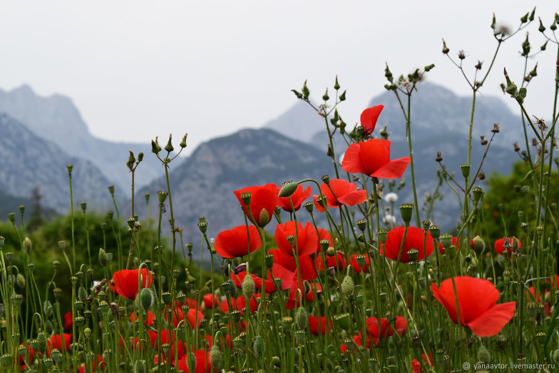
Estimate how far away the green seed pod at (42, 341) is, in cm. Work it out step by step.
Opposite edges: (40, 332), (44, 353)
True size ≈ 2.2 cm
Size in the image = √((44 - 40)² + (353 - 332)²) = 21 px
Focal length ≈ 1390 px
Depth = focal length · true size / size in the image = 1390 · 2.2 / 21 = 145.6 cm
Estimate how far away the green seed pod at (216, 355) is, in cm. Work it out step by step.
Opposite edges: (216, 345), (215, 368)
True size ≈ 2.2 cm
Size in the image = √((216 - 215)² + (368 - 345)²) = 23 px
Depth = focal length · true size / size in the image = 1390 · 2.2 / 23 = 133.0 cm
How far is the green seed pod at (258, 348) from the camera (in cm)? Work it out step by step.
Opposite edges: (259, 335), (259, 358)
True size ≈ 2.3 cm
Size in the image = 358 - 335 = 23 px
Depth = focal length · true size / size in the image = 1390 · 2.3 / 23 = 139.0 cm
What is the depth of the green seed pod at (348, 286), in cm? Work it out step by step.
Opposite edges: (345, 275), (349, 297)
True size ≈ 2.1 cm
Size in the image = √((349 - 345)² + (297 - 275)²) = 22 px
Depth = focal length · true size / size in the image = 1390 · 2.1 / 22 = 132.7 cm
